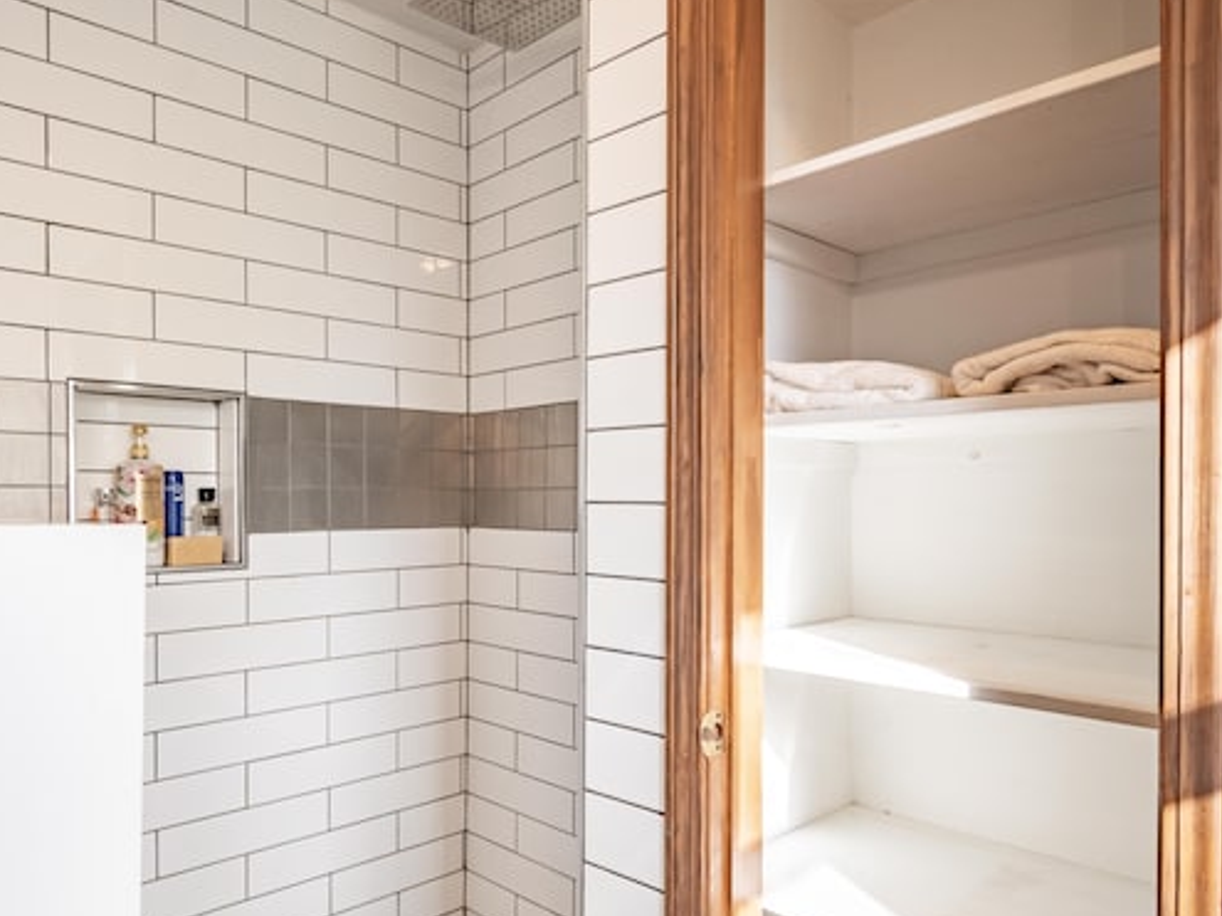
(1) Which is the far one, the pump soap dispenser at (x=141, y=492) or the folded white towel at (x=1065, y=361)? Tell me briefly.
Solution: It would be the pump soap dispenser.
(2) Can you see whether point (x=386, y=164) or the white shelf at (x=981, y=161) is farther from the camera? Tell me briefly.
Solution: That's point (x=386, y=164).
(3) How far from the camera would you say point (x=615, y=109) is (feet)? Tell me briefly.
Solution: Point (x=615, y=109) sits about 4.8 feet away.
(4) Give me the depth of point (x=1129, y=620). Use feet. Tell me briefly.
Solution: 4.7 feet, roughly.
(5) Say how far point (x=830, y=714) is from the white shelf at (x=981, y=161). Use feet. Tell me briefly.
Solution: Around 2.6 feet, point to point.
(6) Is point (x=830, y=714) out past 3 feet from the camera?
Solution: Yes.
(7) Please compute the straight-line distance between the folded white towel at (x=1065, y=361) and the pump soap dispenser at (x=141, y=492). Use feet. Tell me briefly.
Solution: About 5.4 feet apart.
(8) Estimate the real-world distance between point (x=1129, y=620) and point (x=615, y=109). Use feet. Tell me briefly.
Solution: Somewhere around 3.2 feet.
